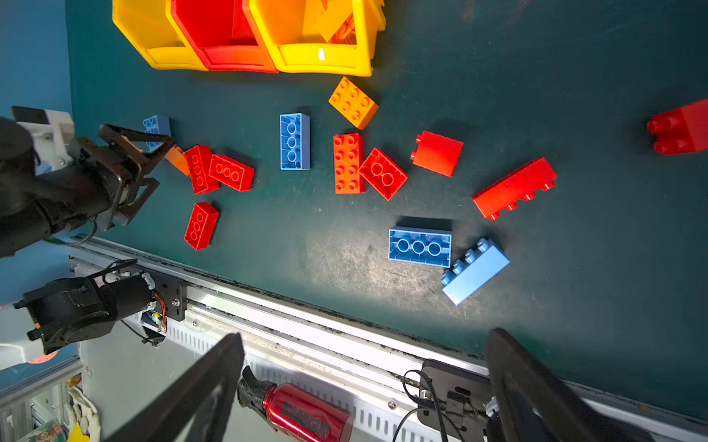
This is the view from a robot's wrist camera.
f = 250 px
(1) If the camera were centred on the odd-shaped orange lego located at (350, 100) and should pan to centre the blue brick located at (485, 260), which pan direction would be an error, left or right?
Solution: left
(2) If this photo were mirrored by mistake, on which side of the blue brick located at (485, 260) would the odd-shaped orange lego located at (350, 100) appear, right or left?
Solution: right
